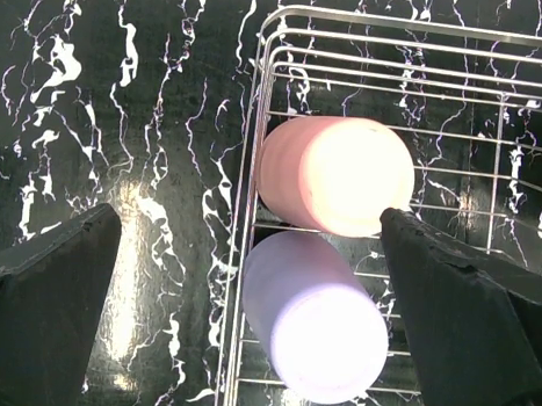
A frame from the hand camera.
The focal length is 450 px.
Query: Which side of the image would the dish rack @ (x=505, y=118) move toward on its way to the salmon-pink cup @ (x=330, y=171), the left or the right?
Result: Left.
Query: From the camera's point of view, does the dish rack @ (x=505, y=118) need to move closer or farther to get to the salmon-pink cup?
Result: Closer.
